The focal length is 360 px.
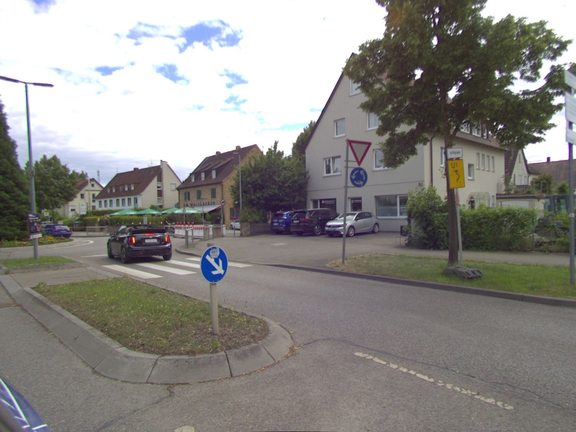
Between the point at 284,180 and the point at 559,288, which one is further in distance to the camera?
the point at 284,180

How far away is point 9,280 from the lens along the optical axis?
9.31 m

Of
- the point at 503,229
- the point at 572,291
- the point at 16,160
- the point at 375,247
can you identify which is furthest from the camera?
the point at 16,160

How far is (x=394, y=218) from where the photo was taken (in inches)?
920

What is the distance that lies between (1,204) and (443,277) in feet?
85.9

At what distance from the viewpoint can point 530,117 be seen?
8.53 metres

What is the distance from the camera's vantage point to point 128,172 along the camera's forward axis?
78.2m

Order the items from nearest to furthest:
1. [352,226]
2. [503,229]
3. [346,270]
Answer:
[346,270]
[503,229]
[352,226]

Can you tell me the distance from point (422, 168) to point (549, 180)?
53.7 feet

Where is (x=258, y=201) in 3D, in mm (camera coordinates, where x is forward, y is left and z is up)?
(27089, 2215, 1069)

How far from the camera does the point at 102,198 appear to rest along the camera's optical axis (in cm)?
7550

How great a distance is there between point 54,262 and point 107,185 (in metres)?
76.3

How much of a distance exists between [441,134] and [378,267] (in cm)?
414

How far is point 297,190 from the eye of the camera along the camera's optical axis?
2822 centimetres

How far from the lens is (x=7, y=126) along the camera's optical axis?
2427 cm

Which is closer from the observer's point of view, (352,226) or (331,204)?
(352,226)

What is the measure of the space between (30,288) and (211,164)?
5208 cm

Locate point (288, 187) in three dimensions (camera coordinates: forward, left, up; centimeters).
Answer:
(2724, -3, 213)

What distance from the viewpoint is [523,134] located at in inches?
351

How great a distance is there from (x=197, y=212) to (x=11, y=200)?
24944mm

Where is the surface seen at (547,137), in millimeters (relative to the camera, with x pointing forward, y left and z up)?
(9122, -6695, 1962)

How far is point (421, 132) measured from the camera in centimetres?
1018

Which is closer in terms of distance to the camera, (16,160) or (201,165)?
(16,160)
